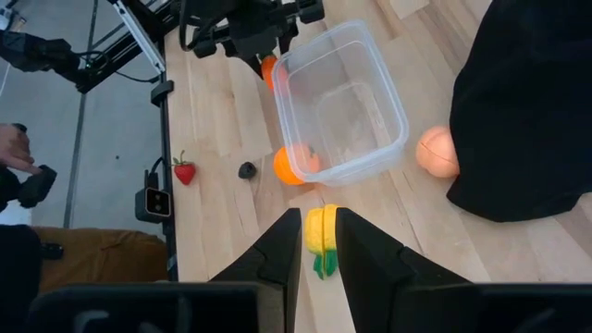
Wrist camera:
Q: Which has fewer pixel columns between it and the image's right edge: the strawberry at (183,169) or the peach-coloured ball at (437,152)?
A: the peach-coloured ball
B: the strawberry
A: A: the peach-coloured ball
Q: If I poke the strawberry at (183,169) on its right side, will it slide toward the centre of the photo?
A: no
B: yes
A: A: no
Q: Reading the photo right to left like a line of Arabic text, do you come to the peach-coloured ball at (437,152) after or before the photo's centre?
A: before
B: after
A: A: before
